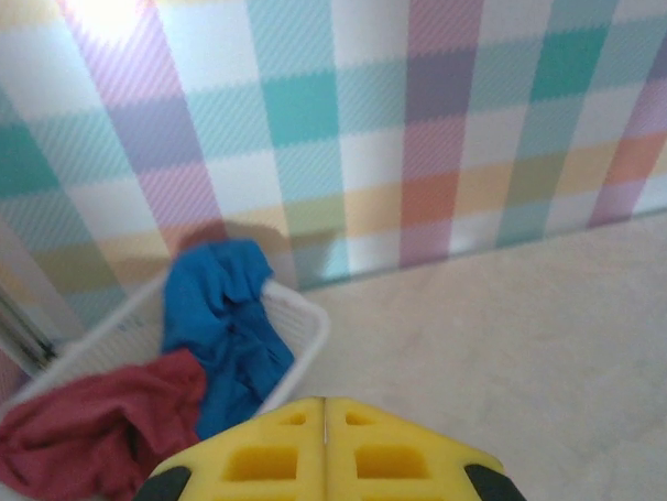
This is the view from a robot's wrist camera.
What distance is there between the point at (575, 367) and the checked wall at pixel (417, 134)? Reply in plain English.
Answer:
The vector from the point at (575, 367) to the checked wall at pixel (417, 134) has a length of 14.7 inches.
Would you say the point at (575, 367) lies more than 9 inches from where the camera is?
Answer:
yes
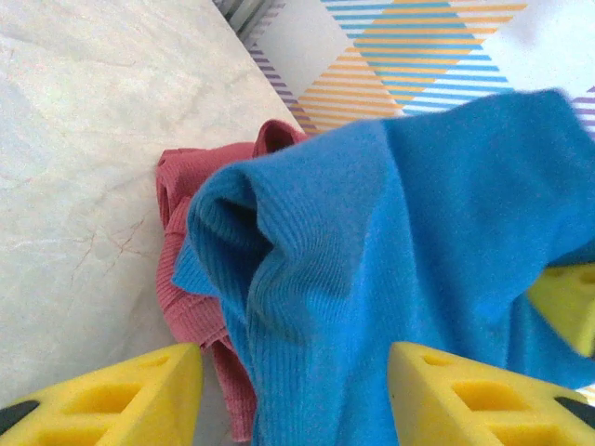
What distance is there between the table at pixel (84, 139) and the point at (371, 72)? Reply in plain English.
Answer:
The vector from the table at pixel (84, 139) to the point at (371, 72) has a length of 11.9 inches.
Would you say the point at (449, 106) lies more than 9 inches from where the camera is?
Answer:
yes
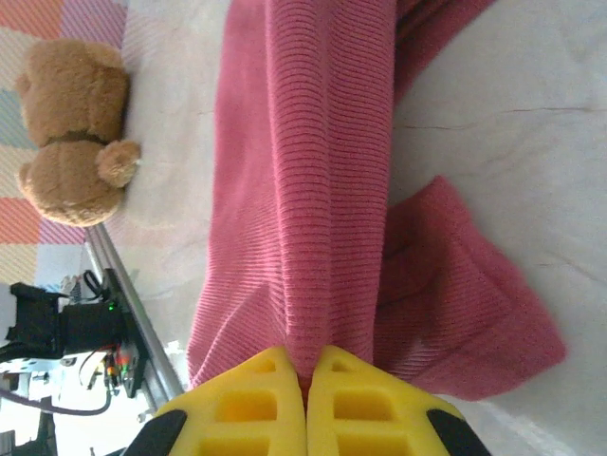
What distance is there between the point at (126, 59) and the bear at pixel (71, 133)? Reply in plain English.
Answer:
The vector from the point at (126, 59) to the bear at pixel (71, 133) has a length of 5.8 inches.
Would you say the bear at pixel (71, 133) lies more than 9 inches from where the camera is?
Answer:
yes
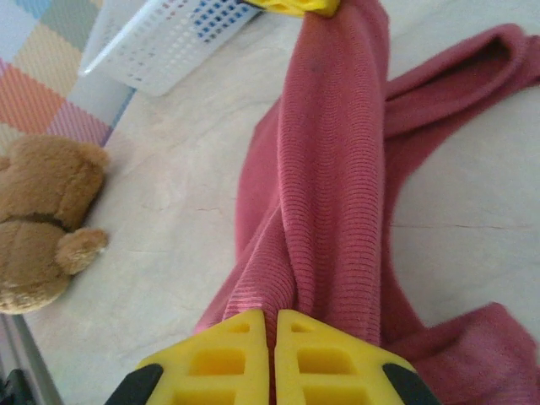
What distance is there between the point at (79, 297) and the teddy bear at pixel (43, 219)? Reply in plain English.
Answer:
The vector from the point at (79, 297) to the teddy bear at pixel (43, 219) has a length of 4.4 inches.
Would you say the teddy bear at pixel (43, 219) lies more than 8 inches from where the camera is?
Answer:
yes
